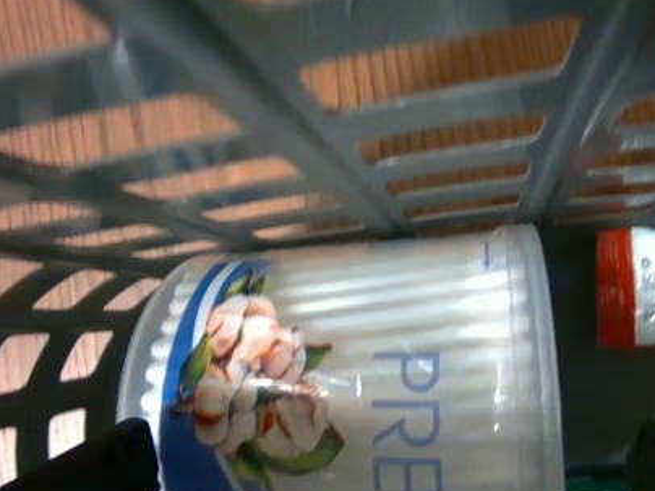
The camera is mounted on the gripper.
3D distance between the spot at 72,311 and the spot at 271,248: 0.058 metres.
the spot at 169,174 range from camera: 0.077 metres.
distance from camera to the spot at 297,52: 0.047 metres.
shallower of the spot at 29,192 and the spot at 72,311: The spot at 29,192.
